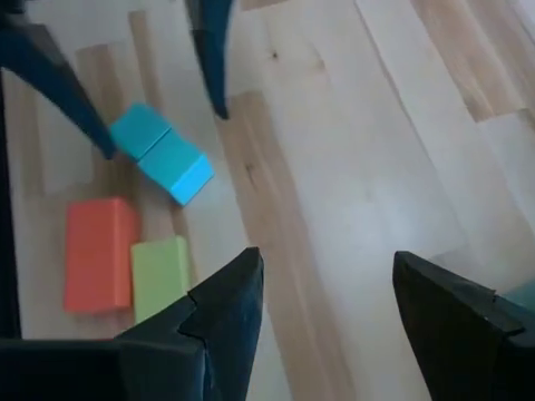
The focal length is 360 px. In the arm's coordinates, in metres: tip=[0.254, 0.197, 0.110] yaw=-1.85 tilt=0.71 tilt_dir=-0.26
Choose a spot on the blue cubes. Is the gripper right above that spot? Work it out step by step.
Blue cubes: at (164, 156)
Going straight down, the gripper lands at: (318, 298)
Offset right in the image: about -0.091 m
Offset up in the image: about 0.078 m
Image right, in the arm's axes = (cos(yaw), sin(yaw)) = (cos(-1.85), sin(-1.85)) = (-0.276, -0.961)
Image up, in the arm's axes = (-sin(yaw), cos(yaw)) = (0.961, -0.276)
Move = offset right * image right + offset up * image up = -0.091 * (-0.276, -0.961) + 0.078 * (0.961, -0.276) = (0.100, 0.066) m
Goal = tip + move = (0.254, 0.197) + (0.100, 0.066) = (0.354, 0.263) m
Distance to move = sqrt(0.100^2 + 0.066^2) = 0.120 m
Lined up (within 0.02 m)? 0.120 >= 0.02, so no
